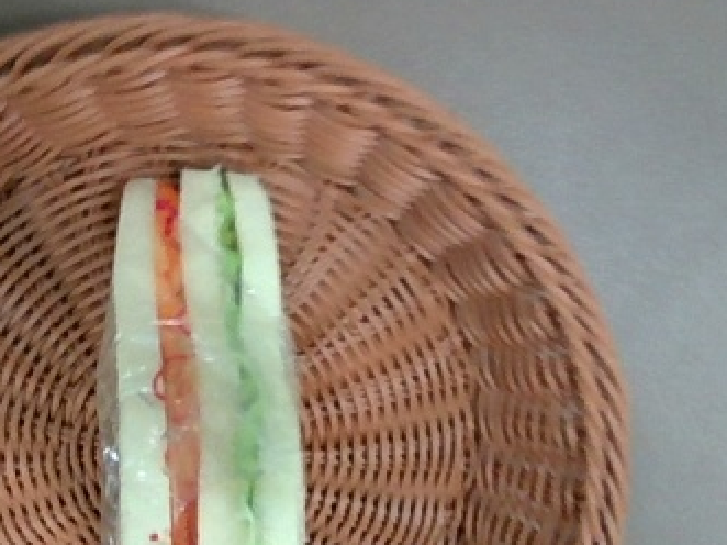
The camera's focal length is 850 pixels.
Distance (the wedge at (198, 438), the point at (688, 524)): 22 cm
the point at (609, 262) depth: 33 cm
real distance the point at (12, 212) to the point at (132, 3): 8 cm
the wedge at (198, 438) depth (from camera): 22 cm
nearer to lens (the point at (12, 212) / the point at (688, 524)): the point at (12, 212)
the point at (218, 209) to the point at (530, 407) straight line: 13 cm
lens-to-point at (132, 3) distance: 29 cm
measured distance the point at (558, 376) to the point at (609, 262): 6 cm
